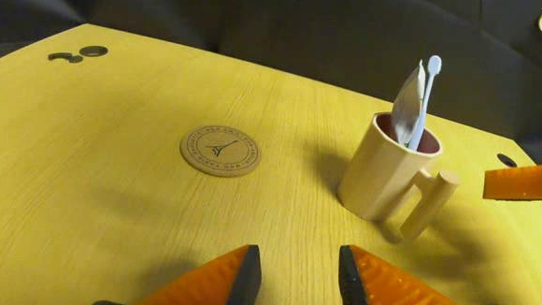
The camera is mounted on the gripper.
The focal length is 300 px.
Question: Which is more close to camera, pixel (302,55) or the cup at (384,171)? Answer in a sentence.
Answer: When pixel (302,55) and the cup at (384,171) are compared by distance to the camera, the closer is the cup at (384,171).

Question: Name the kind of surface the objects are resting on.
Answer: a light wooden tabletop

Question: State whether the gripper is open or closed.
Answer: open

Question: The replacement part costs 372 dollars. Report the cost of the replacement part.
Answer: 372 dollars

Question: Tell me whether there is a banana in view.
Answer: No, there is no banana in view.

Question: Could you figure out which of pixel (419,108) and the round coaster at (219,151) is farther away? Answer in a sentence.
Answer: Comparing pixel (419,108) with the round coaster at (219,151), the object at greater depth is the round coaster at (219,151).

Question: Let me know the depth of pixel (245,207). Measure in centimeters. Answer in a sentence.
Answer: Looking through the camera, pixel (245,207) is about 27.4 centimetres away.

